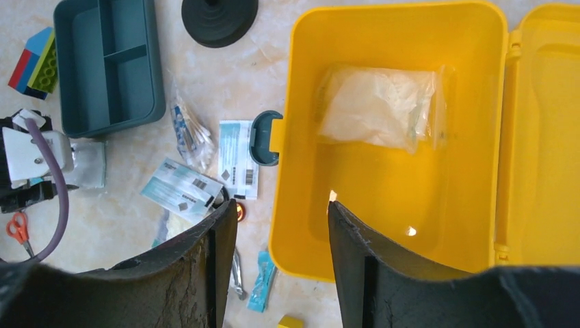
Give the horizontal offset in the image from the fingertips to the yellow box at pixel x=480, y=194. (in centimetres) 14.3 cm to the right
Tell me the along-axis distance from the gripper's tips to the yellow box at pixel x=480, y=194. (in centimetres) about 4.1 cm
